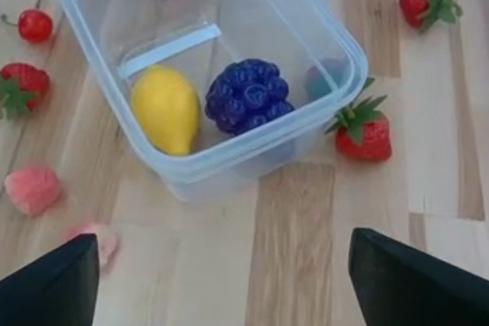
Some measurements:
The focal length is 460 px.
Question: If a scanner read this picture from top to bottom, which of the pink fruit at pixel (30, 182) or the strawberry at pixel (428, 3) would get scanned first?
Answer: the strawberry

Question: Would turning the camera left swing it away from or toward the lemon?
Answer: toward

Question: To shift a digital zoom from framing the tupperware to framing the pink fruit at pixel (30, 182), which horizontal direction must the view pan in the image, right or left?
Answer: left

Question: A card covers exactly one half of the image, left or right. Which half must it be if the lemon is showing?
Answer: right

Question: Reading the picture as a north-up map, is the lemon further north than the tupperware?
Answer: no

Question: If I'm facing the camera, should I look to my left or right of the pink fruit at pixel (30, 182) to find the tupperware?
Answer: left

